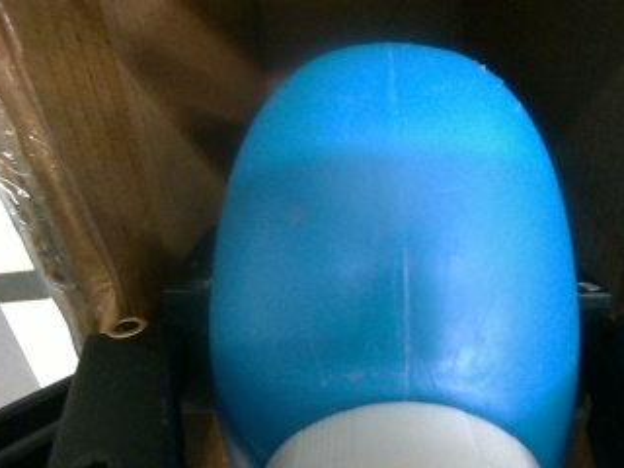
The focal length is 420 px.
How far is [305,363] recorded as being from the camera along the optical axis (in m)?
0.062

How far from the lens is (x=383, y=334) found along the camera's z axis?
0.196ft

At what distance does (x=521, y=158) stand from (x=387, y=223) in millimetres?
26

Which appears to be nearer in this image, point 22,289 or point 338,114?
point 338,114

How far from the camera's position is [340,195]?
0.212ft

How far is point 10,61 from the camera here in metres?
0.048

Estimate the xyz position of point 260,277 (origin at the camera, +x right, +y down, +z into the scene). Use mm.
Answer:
(-8, 7, 67)

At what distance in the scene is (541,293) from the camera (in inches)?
2.53

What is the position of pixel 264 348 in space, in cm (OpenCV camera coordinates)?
(-0.7, 1.7, 6.5)

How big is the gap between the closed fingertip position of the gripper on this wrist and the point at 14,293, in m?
0.268

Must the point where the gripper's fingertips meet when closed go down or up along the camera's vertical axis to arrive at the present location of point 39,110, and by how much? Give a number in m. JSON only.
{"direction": "up", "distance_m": 0.023}

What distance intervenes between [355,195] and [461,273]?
19 millimetres

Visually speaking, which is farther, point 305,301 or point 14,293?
point 14,293

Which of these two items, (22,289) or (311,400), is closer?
(311,400)

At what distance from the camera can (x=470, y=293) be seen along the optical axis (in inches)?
2.39

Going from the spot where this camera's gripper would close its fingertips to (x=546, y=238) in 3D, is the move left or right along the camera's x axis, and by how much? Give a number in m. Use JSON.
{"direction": "right", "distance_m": 0.025}

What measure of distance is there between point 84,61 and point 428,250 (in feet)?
0.186

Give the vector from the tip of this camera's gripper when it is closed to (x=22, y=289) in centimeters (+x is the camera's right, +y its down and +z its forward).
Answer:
(-20.1, 2.9, 16.5)

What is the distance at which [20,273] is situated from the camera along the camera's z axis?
274 millimetres

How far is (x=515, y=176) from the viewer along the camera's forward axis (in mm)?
66

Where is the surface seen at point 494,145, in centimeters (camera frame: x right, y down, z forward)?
(2.9, -1.4, 6.7)

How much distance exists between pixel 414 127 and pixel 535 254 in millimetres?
27

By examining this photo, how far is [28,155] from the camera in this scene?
5.1cm
